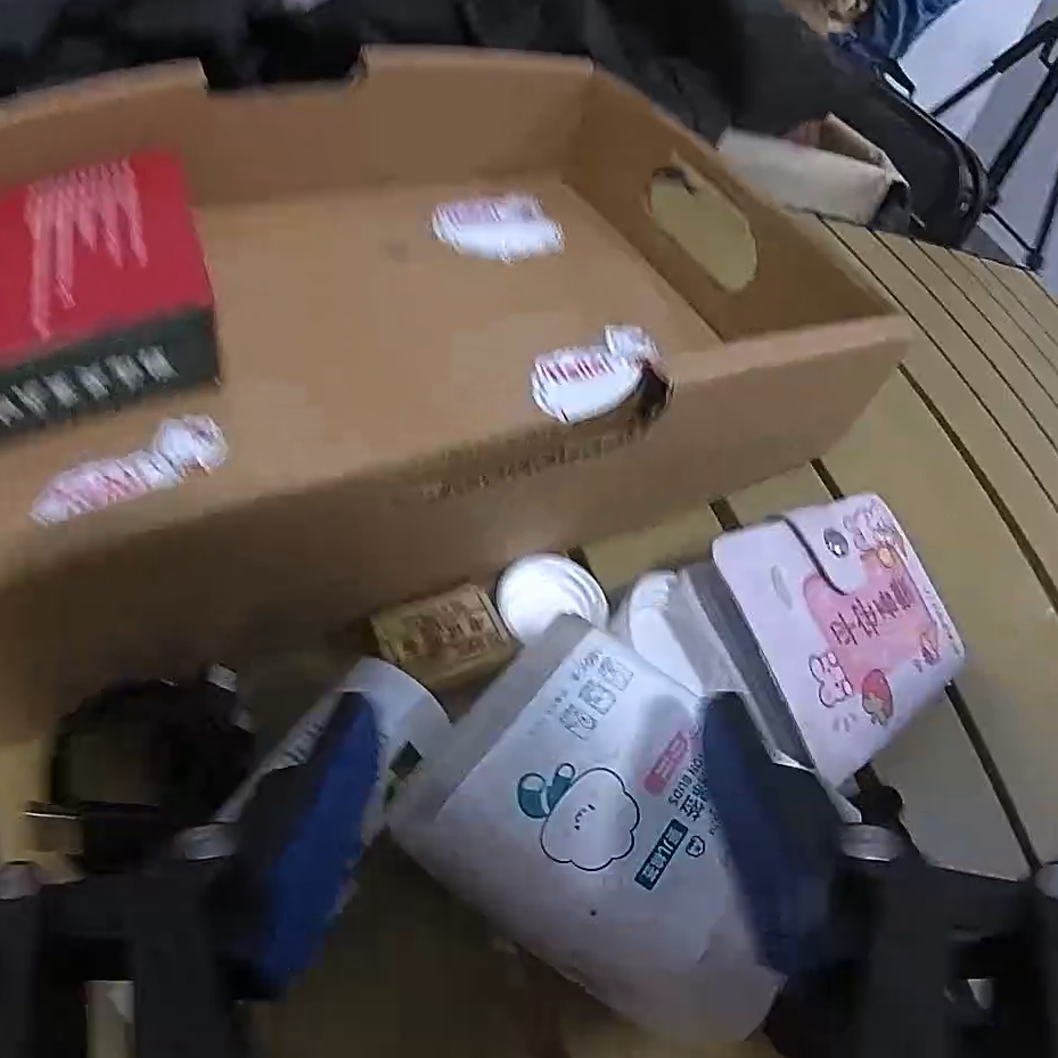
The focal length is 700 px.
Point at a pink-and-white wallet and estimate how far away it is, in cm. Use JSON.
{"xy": [839, 634], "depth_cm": 18.4}
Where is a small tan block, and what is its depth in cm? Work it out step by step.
Pixel: (441, 639)
Edges: (428, 598), (459, 687)
Apparent span = √((459 − 428)² + (687 − 598)²) = 94 px
True span ≈ 2.3 cm
Distance from the camera = focal length × true span / apparent span = 700 × 2.3 / 94 = 17.1 cm
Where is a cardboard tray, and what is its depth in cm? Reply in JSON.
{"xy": [360, 488], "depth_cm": 12.3}
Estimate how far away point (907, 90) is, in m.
0.720
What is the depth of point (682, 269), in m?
0.292
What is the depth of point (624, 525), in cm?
20.3
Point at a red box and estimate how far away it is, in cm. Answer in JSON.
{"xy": [51, 293], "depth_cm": 16.4}
